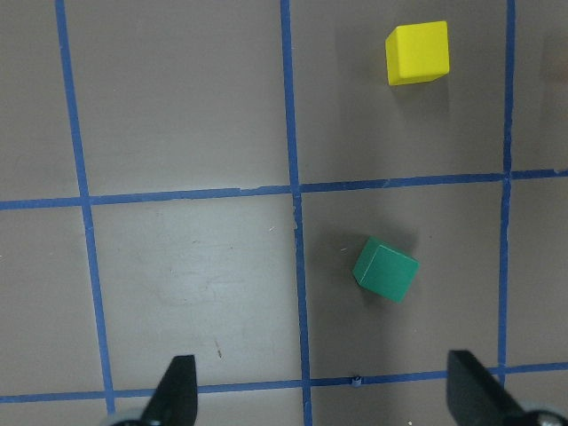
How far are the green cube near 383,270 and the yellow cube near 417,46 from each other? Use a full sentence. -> A string stretched from the green cube near 383,270 to the yellow cube near 417,46 would measure 22.8cm.
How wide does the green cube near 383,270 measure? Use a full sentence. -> The green cube near 383,270 is approximately 6.2cm in width.
